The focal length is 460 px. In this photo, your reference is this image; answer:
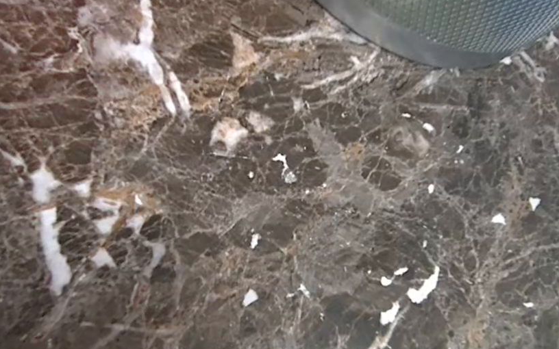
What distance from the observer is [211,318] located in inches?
6.18

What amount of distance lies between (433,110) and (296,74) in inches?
2.86

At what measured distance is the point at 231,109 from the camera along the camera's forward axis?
0.186 metres

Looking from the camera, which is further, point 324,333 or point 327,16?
point 327,16

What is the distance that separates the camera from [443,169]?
0.719ft

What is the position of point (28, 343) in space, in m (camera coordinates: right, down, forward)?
(-0.075, 0.048, 0.134)

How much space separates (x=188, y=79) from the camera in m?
0.183

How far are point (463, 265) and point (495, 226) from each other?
29 mm

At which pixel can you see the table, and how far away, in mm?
(279, 258), 173 mm

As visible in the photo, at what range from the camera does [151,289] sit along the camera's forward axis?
153 mm

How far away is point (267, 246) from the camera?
173 mm

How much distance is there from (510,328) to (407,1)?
143 mm

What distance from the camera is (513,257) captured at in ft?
0.720

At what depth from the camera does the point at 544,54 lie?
0.276m

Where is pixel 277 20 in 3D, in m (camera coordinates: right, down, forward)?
(-0.001, -0.061, 0.208)

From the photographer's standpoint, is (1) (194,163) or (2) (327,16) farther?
(2) (327,16)

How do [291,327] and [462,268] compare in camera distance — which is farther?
[462,268]

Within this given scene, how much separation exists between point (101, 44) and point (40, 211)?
6.2cm
